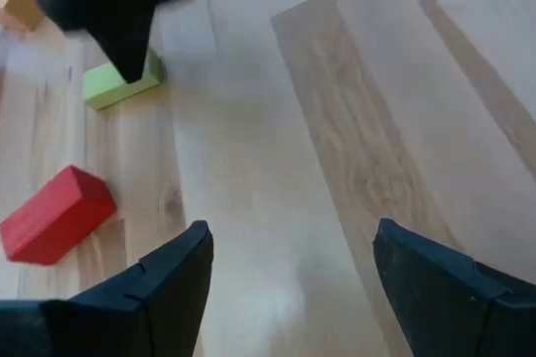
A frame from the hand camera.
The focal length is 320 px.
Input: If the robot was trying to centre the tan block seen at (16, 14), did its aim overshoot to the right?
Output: yes
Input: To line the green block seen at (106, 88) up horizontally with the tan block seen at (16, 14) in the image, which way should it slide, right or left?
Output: left
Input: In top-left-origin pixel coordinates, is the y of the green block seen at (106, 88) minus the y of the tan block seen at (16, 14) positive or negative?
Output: positive
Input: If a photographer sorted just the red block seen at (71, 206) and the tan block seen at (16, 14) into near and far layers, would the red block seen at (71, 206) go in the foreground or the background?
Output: the foreground
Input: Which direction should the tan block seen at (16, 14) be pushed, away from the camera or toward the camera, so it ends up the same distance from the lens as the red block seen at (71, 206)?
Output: toward the camera
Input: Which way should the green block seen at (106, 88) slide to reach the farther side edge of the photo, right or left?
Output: right
